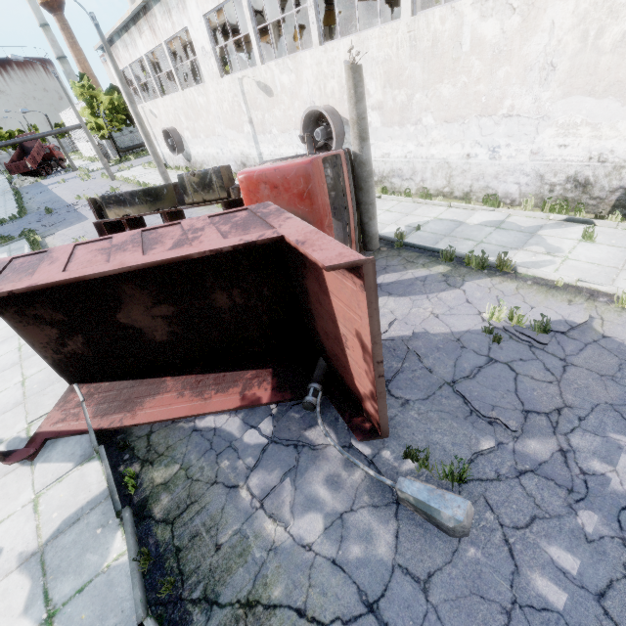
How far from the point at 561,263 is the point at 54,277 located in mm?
9820

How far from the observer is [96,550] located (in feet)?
14.2

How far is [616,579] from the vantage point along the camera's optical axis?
3.17 m

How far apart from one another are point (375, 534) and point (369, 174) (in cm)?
767

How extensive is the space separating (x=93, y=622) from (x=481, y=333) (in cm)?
718

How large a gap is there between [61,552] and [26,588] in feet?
1.47

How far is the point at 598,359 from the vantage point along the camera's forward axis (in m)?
5.18

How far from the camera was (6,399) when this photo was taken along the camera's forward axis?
24.0 feet

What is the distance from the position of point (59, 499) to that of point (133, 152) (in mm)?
56131

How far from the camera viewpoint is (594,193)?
28.1ft

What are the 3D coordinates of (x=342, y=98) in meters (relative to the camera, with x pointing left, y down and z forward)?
(-1.21, -8.70, 12.69)

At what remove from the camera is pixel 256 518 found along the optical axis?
14.0 ft

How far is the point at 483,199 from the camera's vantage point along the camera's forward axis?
34.8 ft

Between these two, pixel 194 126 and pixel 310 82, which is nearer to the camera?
pixel 310 82

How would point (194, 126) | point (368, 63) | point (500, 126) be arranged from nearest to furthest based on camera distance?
point (500, 126) < point (368, 63) < point (194, 126)

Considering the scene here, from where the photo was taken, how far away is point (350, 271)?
3246mm

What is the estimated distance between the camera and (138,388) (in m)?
6.56

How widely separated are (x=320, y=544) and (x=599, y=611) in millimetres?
2813

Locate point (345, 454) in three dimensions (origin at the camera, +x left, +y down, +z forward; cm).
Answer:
(-47, 204, 451)

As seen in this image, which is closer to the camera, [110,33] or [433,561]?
[433,561]

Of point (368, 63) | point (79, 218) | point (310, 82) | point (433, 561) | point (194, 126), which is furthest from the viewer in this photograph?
point (194, 126)

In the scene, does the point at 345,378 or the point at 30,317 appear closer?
the point at 345,378

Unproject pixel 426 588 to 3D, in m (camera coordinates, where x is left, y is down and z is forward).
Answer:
(-1.24, 2.98, 3.39)
